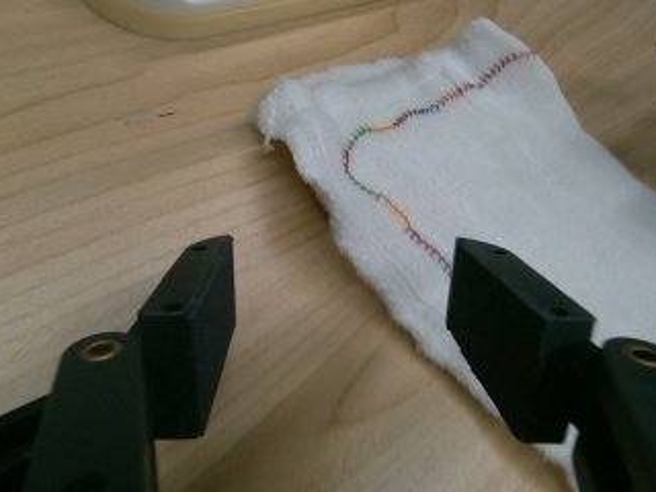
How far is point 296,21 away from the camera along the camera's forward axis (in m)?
0.193

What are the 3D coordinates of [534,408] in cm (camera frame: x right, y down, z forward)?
(3.2, 2.6, 7.2)

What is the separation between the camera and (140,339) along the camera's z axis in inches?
2.63

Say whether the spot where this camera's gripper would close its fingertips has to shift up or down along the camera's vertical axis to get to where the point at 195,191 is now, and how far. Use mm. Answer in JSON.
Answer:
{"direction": "up", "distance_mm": 24}

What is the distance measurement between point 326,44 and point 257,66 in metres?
0.039

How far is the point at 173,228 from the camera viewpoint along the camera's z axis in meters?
0.126

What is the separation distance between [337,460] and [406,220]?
75 mm

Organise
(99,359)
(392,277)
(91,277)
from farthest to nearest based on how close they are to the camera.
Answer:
1. (392,277)
2. (91,277)
3. (99,359)

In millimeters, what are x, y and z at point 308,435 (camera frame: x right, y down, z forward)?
(-5, 47, 109)

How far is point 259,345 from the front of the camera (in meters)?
0.117

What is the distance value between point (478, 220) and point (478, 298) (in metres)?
0.079

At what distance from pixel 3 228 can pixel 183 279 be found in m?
0.069

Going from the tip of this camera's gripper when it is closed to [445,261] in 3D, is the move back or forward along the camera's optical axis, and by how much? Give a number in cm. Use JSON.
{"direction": "forward", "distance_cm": 3.1}

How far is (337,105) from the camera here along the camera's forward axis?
0.524 ft

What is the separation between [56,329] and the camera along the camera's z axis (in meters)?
0.103

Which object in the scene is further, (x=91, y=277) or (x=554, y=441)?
(x=91, y=277)

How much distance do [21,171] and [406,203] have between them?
0.384 feet

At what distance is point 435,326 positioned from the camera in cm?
13.2

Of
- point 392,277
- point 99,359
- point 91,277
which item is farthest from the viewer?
point 392,277

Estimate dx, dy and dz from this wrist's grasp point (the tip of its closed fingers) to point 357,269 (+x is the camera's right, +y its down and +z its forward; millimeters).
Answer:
(6, -1, 19)

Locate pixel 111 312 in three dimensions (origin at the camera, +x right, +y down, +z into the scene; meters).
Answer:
(-0.055, 0.017, 0.109)

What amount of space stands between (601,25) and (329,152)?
0.250 metres

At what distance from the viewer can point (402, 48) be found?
0.208 metres

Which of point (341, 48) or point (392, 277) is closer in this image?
point (392, 277)

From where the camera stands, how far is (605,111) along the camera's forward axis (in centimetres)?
23.5

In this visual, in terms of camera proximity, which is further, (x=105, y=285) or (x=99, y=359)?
(x=105, y=285)

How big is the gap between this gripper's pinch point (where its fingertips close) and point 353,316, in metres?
0.021
